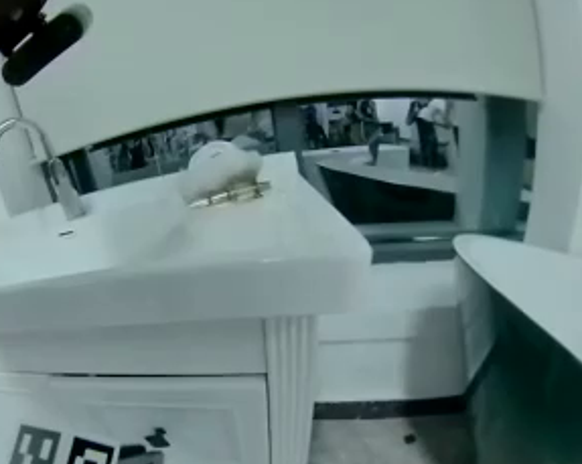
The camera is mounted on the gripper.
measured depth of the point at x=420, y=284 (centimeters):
97.4
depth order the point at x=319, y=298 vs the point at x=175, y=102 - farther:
point at x=175, y=102
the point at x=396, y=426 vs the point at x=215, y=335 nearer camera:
point at x=215, y=335
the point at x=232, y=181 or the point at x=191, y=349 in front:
point at x=191, y=349
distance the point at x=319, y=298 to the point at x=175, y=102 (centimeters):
75.9
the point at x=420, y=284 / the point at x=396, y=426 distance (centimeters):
48.4
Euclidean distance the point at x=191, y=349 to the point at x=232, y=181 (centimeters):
34.3
